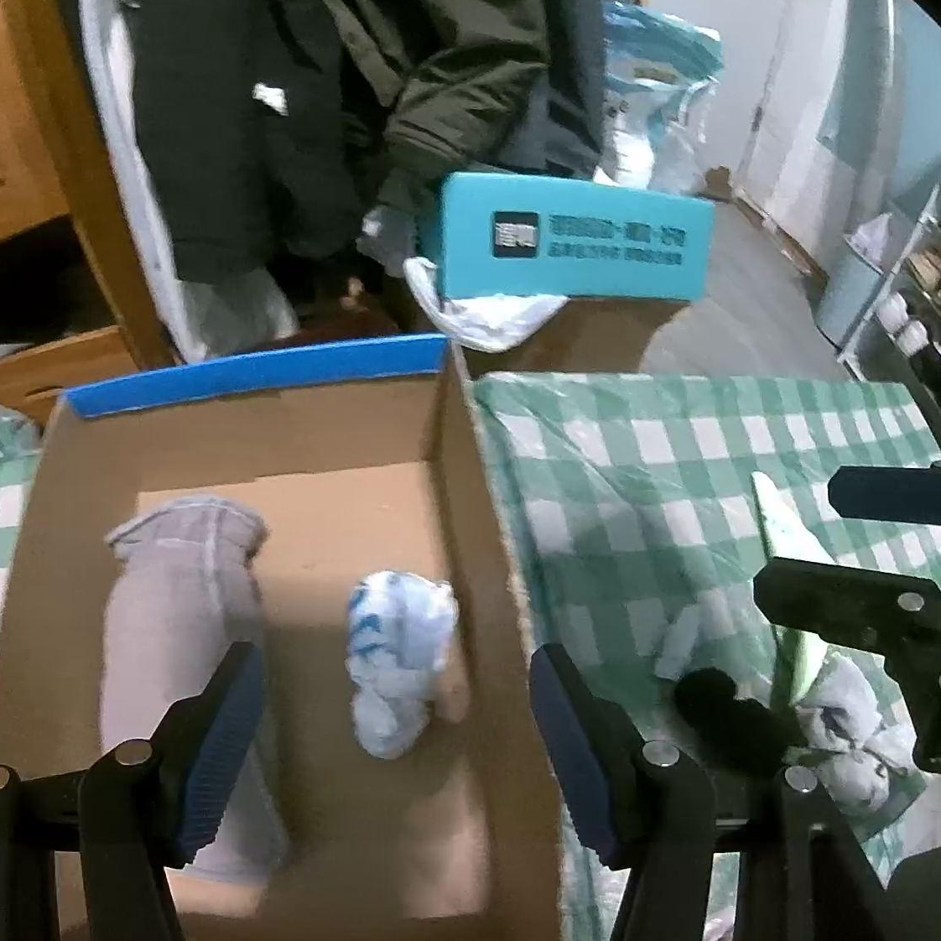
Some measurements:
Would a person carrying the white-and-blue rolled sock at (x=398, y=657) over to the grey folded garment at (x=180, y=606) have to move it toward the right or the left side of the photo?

Left

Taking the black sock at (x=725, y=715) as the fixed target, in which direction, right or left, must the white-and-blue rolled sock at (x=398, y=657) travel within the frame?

Right

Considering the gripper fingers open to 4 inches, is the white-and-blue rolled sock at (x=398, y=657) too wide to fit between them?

No

